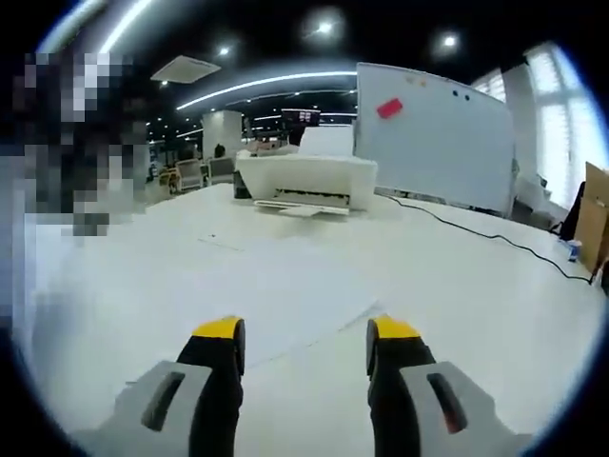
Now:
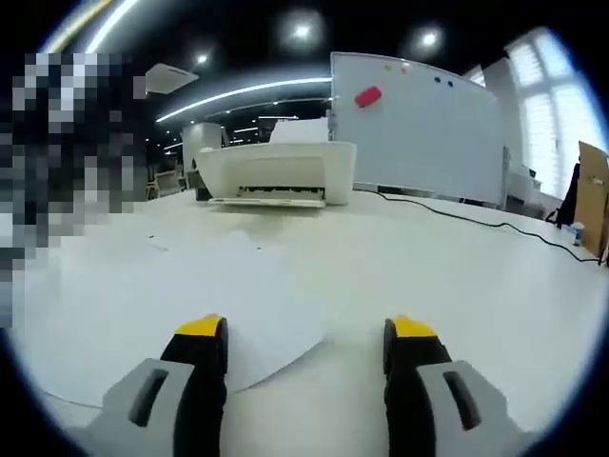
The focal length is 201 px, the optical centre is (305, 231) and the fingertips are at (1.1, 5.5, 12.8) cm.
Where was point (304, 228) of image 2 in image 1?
[331, 232]
